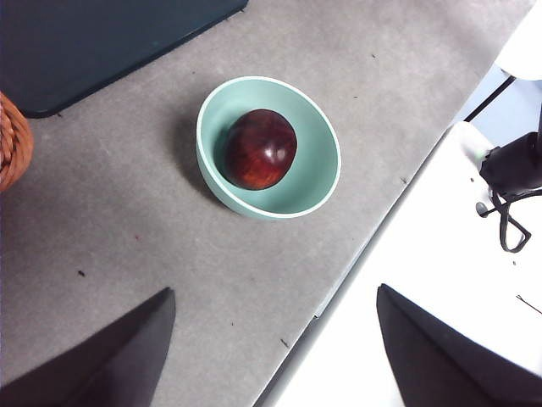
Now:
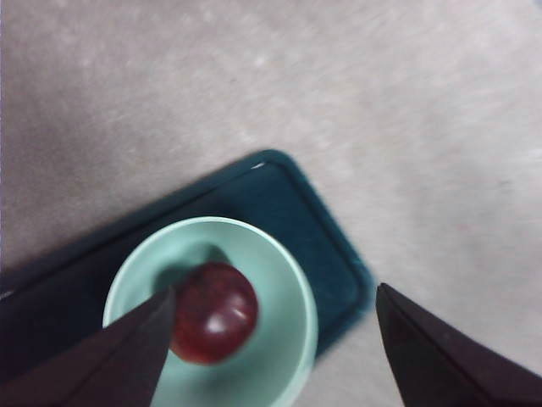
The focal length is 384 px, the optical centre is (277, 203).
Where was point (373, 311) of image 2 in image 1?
[251, 7]
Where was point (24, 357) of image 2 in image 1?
out of view
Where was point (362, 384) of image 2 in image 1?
[247, 49]
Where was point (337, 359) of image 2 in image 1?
[224, 32]
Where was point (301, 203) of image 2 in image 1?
out of view
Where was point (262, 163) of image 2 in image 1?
out of view
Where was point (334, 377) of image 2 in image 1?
[224, 43]
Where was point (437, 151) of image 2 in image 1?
out of view
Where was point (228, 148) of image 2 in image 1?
out of view
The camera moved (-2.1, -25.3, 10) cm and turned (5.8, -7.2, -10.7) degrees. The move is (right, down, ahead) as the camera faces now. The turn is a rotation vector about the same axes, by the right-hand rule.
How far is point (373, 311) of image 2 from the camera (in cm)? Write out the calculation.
Same point in image 1: (251, 7)
Lens distortion: small
Corrected for the turn = (251, 7) rotated by (-5.8, 7.2, 10.7) degrees = (331, 56)
Parallax in y = 56 - 311 = -255 px
Pixels from centre = 56 - 203 = -147 px
Depth = (focal length × move down - pixels from centre × move ahead) / parallax = (384 × (-25.3) - (-147) × 10) / (-255) = (-9715.2 - (-1470)) / (-255) = -8245.2 / (-255) = 32.3 cm
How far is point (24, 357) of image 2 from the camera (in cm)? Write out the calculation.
Same point in image 1: out of view, so can't triangulate
Estimated depth ≈ 22.7 cm
